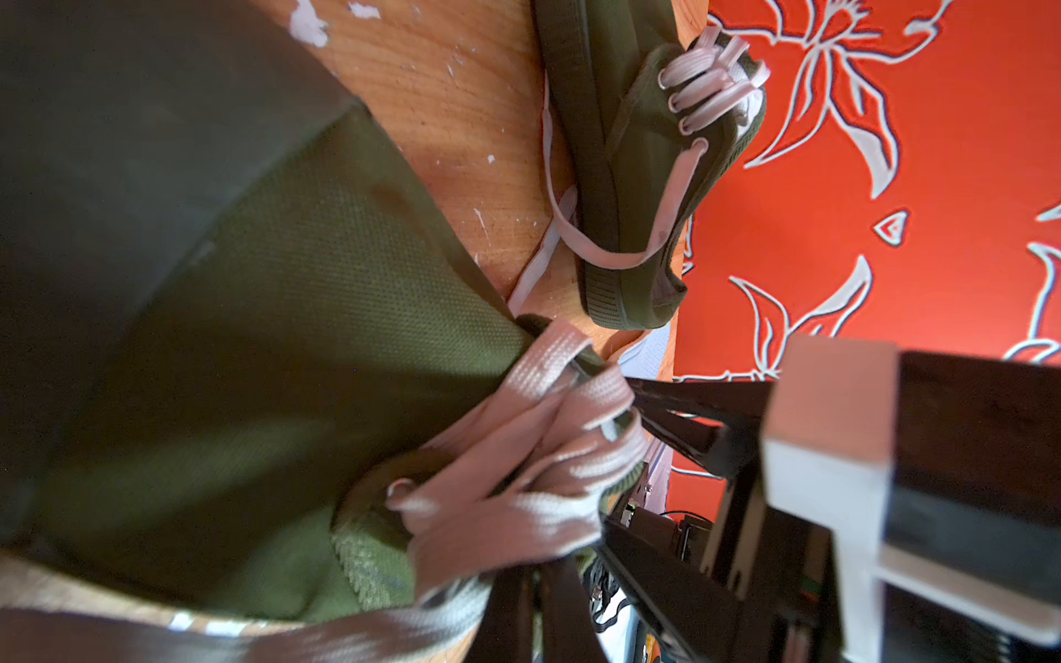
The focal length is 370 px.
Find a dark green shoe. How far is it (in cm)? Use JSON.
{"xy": [642, 98], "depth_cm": 18.0}
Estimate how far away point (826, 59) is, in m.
0.51
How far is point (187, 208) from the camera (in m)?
0.06
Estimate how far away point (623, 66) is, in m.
0.18
